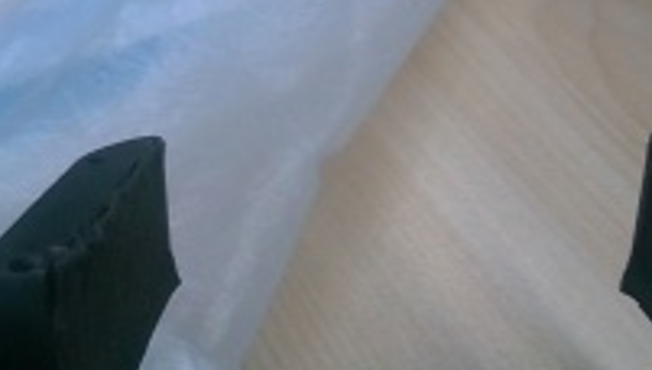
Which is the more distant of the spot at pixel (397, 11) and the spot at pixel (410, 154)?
The spot at pixel (397, 11), it's more distant.
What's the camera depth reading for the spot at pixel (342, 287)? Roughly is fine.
Around 14 cm.
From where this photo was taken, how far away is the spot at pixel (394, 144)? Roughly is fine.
Roughly 16 cm from the viewpoint.
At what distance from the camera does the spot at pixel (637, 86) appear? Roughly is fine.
It's roughly 16 cm from the lens.
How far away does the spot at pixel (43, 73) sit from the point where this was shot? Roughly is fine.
The depth is 18 cm.
